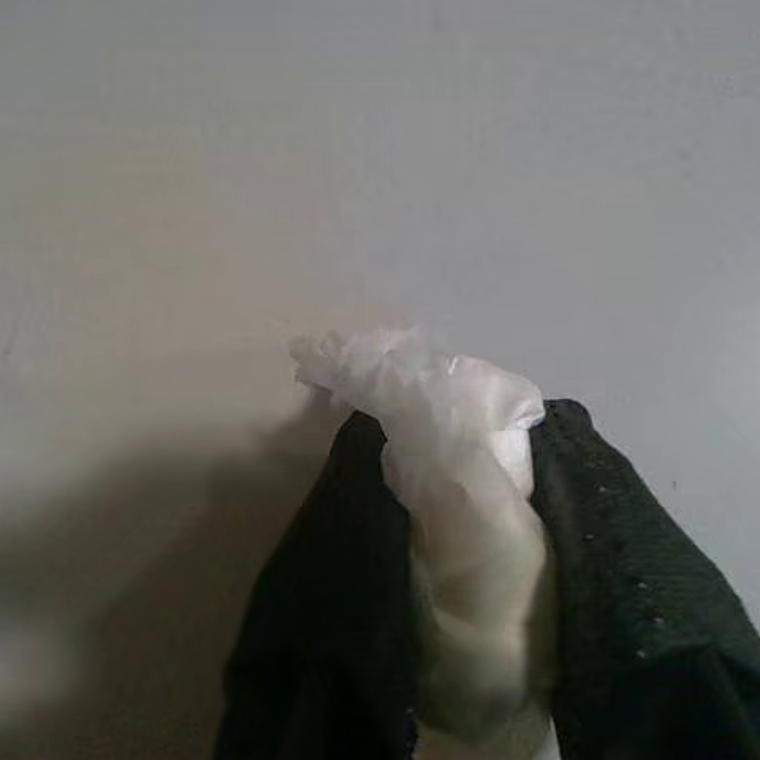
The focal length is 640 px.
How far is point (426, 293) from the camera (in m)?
0.112
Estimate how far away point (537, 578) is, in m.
0.062
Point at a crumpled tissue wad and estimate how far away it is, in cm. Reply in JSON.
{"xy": [444, 477], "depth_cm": 6.8}
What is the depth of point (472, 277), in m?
0.113
